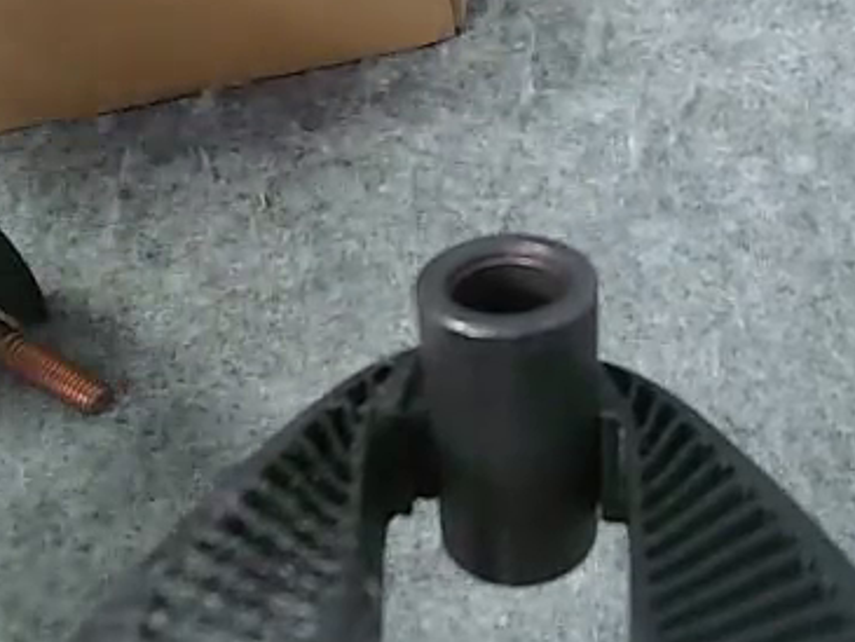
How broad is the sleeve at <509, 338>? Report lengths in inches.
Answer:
~0.8 in
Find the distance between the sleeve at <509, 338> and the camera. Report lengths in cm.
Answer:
~10.8 cm
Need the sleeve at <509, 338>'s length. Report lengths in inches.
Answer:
~1.7 in
